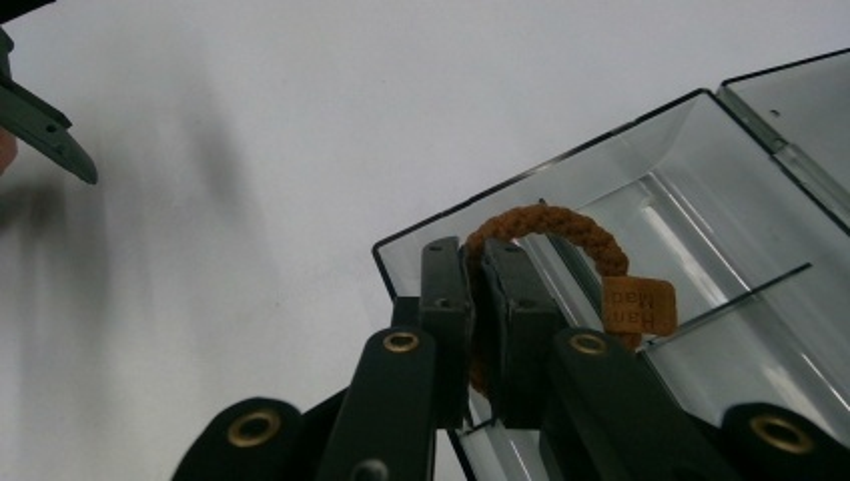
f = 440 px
the tan label seen at <640, 305> width estimate: 13 mm
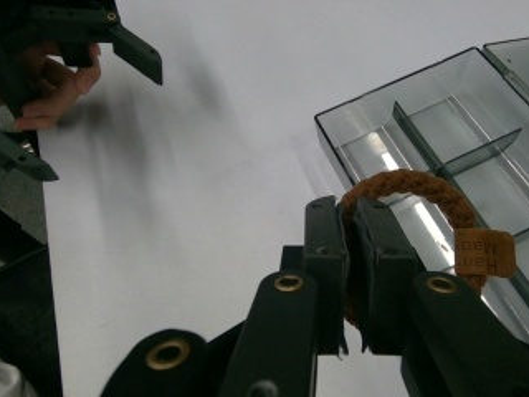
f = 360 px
the small tan tag seen at <485, 252> width estimate: 14 mm
